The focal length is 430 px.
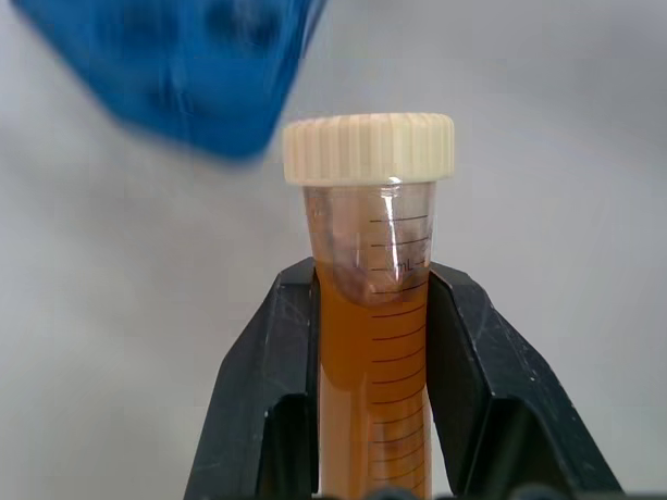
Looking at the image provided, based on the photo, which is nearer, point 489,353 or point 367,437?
point 489,353

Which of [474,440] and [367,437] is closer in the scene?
[474,440]

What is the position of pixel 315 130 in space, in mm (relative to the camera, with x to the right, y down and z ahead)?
(-3, -21, 76)

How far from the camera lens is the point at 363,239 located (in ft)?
0.25

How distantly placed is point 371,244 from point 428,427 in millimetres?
43

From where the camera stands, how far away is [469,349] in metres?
0.07

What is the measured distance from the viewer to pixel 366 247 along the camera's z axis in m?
0.08

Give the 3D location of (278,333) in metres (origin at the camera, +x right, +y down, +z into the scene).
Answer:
(-0.009, 0.013, 0.068)

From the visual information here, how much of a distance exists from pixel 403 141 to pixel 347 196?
0.044 ft

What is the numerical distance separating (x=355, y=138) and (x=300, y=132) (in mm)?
11

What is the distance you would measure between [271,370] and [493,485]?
38mm

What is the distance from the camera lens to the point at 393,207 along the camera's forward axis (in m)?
0.08

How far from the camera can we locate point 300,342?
0.217 feet

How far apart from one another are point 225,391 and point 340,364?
0.03 meters

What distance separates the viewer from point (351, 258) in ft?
0.26

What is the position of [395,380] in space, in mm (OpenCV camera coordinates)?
(12, 25, 82)

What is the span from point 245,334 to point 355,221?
27mm

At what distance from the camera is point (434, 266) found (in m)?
0.09

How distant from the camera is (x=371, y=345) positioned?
8.1 cm

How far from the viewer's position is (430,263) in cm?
9.2
